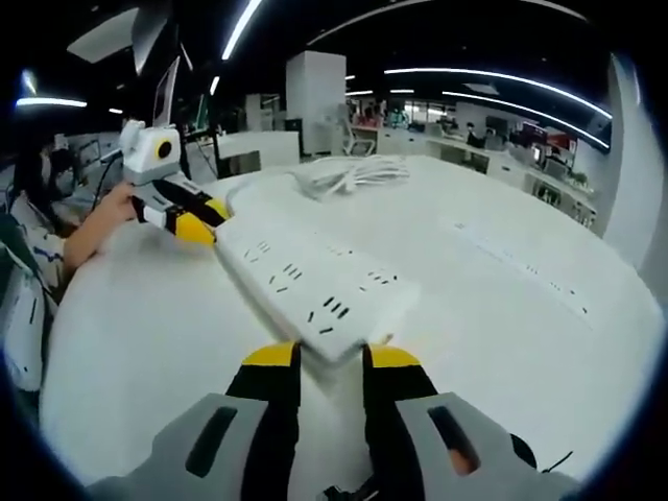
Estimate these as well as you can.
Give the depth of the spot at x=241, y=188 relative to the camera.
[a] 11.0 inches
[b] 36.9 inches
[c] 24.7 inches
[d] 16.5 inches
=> [d]
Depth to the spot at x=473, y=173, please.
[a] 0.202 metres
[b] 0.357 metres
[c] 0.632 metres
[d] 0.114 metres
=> [c]
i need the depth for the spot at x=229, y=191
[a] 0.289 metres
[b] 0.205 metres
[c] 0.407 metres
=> [c]
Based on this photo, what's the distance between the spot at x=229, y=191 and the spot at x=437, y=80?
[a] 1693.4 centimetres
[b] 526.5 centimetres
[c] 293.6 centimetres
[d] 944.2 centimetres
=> [b]
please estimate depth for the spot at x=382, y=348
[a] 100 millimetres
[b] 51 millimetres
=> [a]
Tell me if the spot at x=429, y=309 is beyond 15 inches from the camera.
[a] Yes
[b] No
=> [b]
